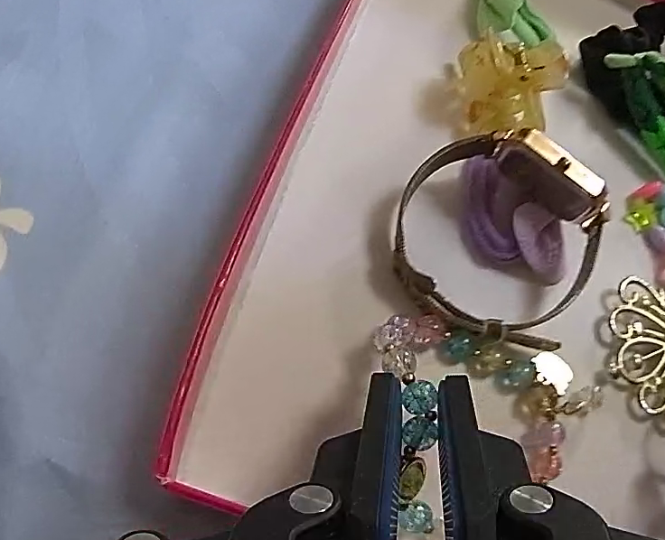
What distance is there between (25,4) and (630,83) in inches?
9.36

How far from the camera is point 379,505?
0.080 m

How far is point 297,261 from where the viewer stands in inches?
5.96

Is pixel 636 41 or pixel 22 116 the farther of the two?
pixel 636 41

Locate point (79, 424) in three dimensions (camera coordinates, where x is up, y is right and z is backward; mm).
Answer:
(-37, -61, -120)

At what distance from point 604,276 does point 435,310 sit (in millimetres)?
68

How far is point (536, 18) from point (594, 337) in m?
0.147

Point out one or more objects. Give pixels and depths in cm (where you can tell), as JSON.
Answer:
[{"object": "bracelet", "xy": [418, 399]}, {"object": "white floor", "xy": [322, 258], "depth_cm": 15.3}]

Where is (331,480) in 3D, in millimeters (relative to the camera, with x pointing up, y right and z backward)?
(-35, -1, -90)

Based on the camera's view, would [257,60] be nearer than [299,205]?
No

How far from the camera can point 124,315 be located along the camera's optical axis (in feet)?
0.442

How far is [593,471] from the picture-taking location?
0.142m

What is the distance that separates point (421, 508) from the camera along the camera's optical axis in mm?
125

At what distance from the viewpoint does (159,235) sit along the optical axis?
0.482 ft

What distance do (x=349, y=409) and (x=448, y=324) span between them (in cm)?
3.7

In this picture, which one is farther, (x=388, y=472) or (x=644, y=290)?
(x=644, y=290)

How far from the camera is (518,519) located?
7.1cm

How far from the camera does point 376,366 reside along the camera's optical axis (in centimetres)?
14.1
